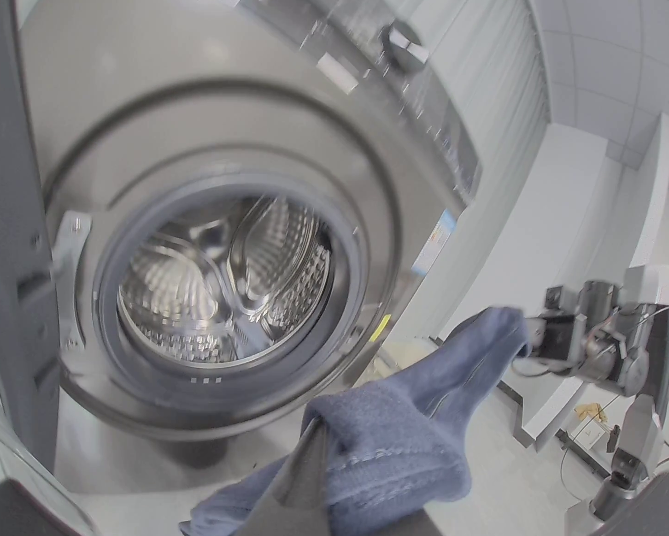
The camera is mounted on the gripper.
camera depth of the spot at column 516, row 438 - 116.6 cm
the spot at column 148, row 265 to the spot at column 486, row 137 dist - 185.9 cm
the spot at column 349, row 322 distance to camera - 36.8 cm
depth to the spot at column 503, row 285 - 206.5 cm
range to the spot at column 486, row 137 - 131.2 cm
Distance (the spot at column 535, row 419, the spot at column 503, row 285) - 130.5 cm
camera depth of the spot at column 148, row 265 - 41.1 cm
